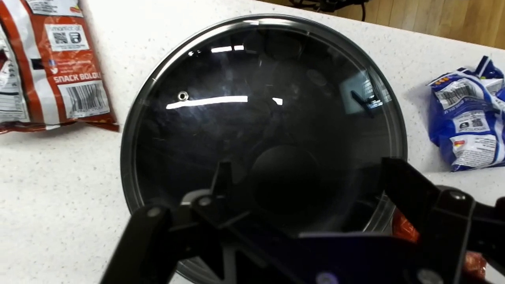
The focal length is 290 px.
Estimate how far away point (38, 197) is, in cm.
31.5
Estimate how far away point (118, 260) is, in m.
0.081
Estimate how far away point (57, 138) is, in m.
0.309
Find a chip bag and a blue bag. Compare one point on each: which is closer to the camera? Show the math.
Chip bag: at (53, 93), depth ≈ 25.9 cm
Blue bag: at (467, 99), depth ≈ 32.5 cm
Depths: 25.9 < 32.5
Answer: chip bag
